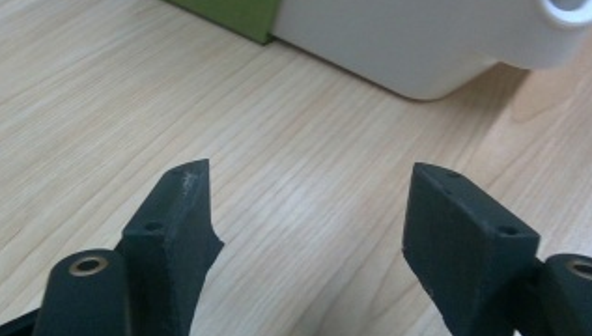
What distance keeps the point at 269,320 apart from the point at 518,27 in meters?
0.13

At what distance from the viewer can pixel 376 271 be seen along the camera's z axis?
14.3 centimetres

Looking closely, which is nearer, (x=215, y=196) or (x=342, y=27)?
(x=215, y=196)

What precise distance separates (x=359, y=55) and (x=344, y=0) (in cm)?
2.6

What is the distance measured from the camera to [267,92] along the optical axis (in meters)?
0.20

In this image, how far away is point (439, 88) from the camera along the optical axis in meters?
0.18

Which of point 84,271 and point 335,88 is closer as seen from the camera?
point 84,271

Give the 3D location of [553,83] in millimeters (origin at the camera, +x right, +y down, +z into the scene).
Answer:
(117, -39, 192)

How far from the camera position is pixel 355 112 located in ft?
0.62

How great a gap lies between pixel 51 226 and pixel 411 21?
0.17m

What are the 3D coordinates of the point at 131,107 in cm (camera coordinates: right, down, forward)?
(-8.5, -3.1, 20.3)

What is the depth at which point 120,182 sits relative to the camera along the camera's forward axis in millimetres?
174

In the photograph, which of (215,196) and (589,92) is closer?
(215,196)

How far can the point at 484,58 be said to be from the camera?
15.6 cm

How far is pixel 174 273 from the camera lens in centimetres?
7.1

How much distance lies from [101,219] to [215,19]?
0.13m

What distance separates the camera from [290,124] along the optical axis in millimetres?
188

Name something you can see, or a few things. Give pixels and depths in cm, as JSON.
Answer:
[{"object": "white box", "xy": [428, 21], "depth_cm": 15.8}]
